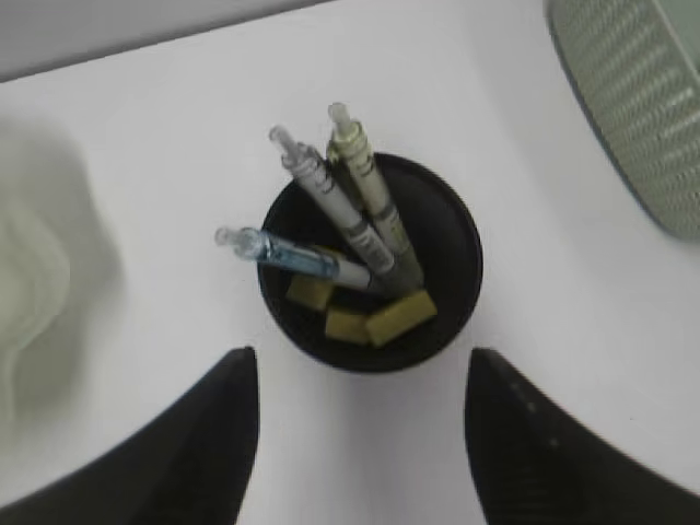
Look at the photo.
forward TCP travel left to the pen holder at (438, 219)	4.2 in
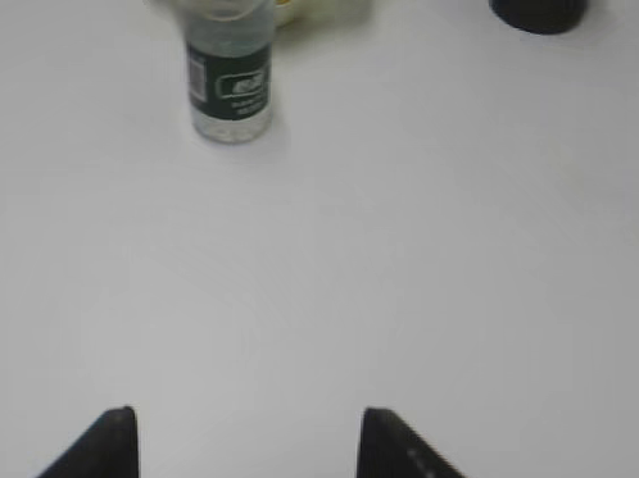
forward TCP travel left to the bottle at (229, 77)	12.8 in
